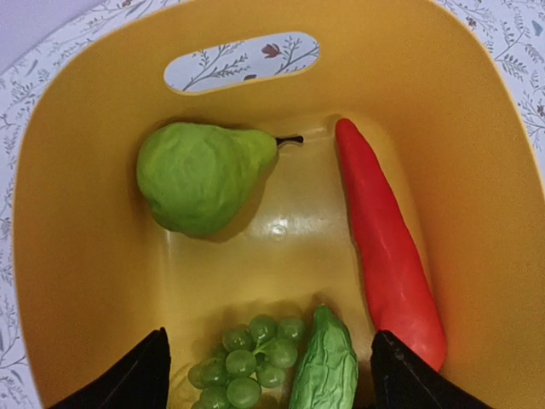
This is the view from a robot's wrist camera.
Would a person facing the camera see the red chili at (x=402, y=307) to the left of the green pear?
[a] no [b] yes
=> [b]
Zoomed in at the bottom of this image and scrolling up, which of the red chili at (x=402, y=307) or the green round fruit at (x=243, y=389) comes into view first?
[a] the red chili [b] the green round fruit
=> [b]
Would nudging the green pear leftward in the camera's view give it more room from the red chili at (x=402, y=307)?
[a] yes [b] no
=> [a]
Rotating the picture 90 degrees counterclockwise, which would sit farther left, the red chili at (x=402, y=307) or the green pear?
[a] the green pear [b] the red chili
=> [a]
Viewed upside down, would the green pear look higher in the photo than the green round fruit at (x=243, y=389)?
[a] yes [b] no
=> [b]
